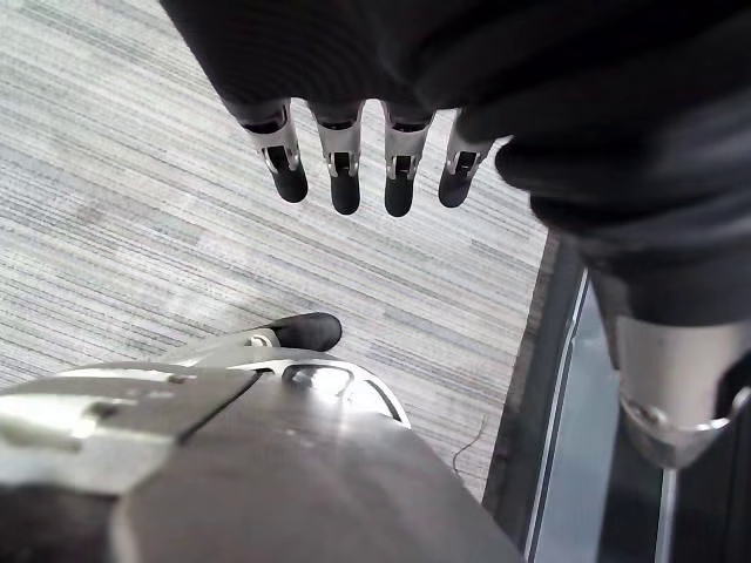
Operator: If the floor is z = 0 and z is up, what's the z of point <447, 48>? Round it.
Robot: around 55 cm
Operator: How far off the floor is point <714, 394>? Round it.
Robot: around 53 cm
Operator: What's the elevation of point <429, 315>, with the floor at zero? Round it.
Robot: around 0 cm
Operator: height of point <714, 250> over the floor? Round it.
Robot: around 55 cm
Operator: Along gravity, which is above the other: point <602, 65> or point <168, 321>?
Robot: point <602, 65>
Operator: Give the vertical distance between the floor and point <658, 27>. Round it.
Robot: around 56 cm
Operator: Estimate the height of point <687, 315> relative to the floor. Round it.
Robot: around 54 cm
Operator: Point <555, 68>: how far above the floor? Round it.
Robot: around 55 cm
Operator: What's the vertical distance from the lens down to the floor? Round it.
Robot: around 59 cm
